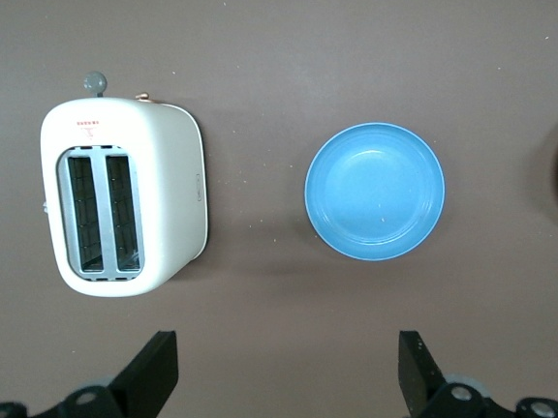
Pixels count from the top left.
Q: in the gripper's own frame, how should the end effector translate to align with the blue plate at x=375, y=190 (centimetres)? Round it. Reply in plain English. 10 centimetres right and 4 centimetres up to line up with the blue plate.
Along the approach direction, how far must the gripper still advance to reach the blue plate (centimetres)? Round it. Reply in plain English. About 39 centimetres along the axis.
